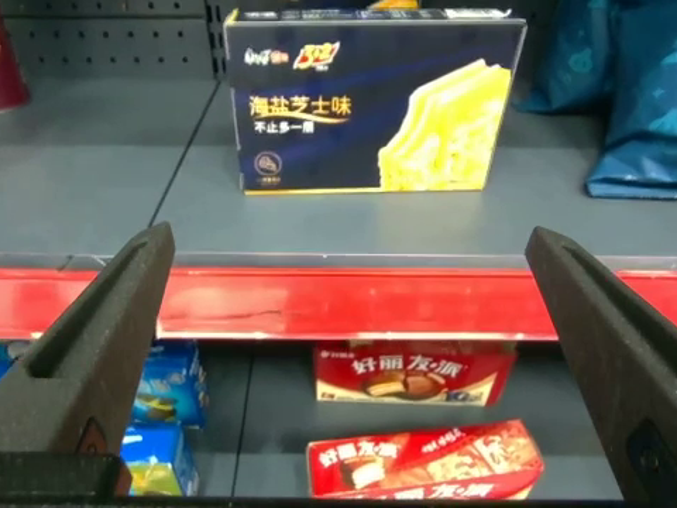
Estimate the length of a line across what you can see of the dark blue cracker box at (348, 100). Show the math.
Physical span ≈ 15.6 cm
Opposite edges: (234, 102), (507, 99)
Span in the image = √((507 - 234)² + (102 - 99)²) = 273 px
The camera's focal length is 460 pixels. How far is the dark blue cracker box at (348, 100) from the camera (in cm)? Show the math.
Distance = focal length · physical span / span in the image = 460 · 15.6 / 273 = 26.3 cm
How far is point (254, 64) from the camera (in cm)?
24.9
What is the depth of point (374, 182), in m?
0.29
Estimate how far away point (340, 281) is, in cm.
24.8
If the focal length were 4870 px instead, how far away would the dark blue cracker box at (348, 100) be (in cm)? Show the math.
Distance = focal length · physical span / span in the image = 4870 · 15.6 / 273 = 278.3 cm
